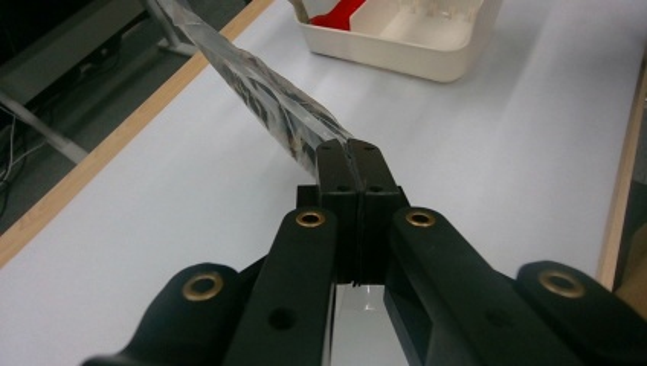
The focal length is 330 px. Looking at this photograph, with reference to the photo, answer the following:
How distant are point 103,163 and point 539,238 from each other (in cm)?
49.3

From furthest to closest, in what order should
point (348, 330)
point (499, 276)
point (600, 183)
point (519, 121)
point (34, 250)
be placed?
point (34, 250), point (519, 121), point (600, 183), point (348, 330), point (499, 276)

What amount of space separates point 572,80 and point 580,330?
39.6cm

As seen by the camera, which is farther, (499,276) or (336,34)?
(336,34)

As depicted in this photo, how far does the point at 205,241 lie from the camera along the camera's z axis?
0.325 meters

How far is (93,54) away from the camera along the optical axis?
1.819 m

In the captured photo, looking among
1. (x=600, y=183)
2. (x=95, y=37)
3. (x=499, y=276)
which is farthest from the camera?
(x=95, y=37)

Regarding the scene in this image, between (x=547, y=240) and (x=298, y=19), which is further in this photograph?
(x=298, y=19)

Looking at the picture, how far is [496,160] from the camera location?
31.3 centimetres

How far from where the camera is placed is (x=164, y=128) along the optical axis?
43.3 cm

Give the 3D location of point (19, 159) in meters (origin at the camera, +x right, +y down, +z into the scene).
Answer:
(-1.445, -0.110, 1.564)

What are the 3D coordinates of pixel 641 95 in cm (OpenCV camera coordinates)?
(31.6, -8.6, 32.5)

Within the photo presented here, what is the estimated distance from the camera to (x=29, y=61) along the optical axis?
4.445ft

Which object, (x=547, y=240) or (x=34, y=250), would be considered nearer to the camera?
(x=547, y=240)

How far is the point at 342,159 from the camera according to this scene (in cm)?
10.8

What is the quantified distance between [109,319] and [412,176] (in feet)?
1.019

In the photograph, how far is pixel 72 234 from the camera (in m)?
0.364

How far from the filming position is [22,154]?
5.181ft

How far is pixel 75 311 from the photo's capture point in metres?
0.309

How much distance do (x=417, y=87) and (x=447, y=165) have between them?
11.5 cm

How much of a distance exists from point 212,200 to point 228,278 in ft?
0.998

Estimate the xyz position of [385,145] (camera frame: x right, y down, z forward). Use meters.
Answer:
(0.067, -0.039, 0.347)

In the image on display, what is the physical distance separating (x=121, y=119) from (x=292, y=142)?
5.582ft
